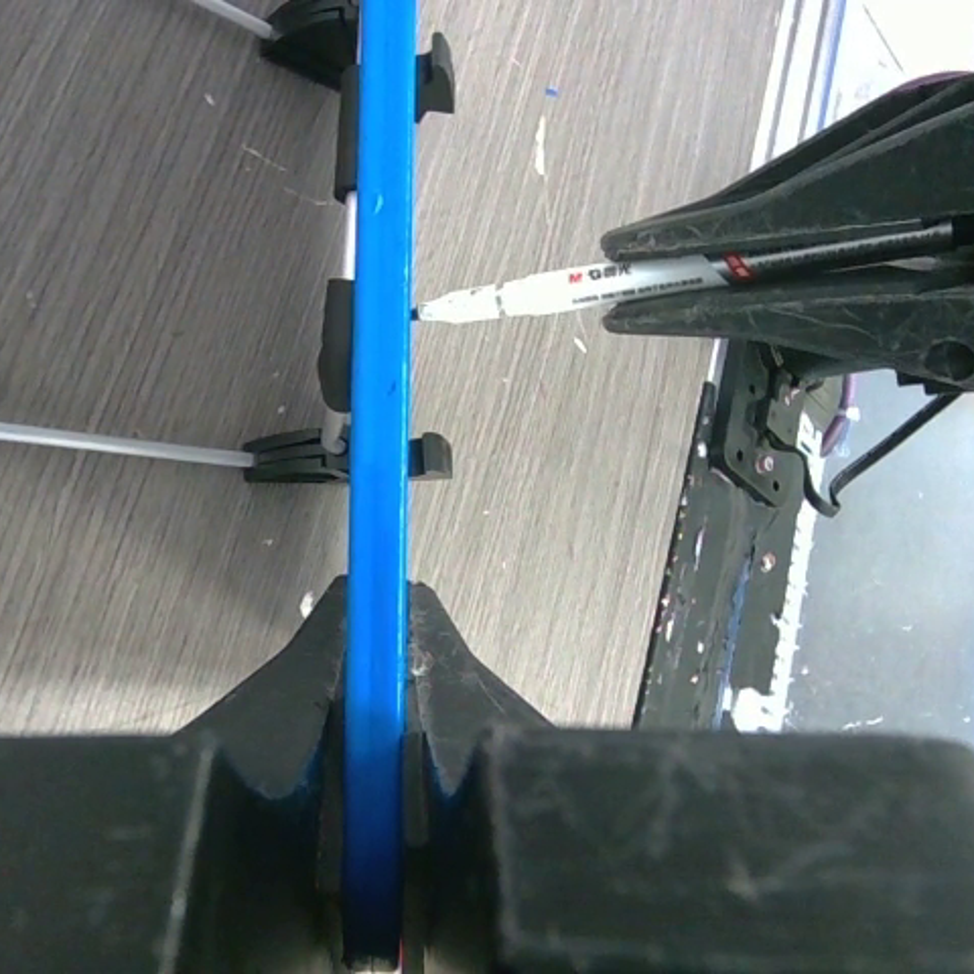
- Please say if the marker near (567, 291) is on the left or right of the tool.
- right
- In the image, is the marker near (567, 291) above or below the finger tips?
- above
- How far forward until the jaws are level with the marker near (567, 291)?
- roughly 8.9 centimetres
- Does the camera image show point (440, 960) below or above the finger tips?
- below
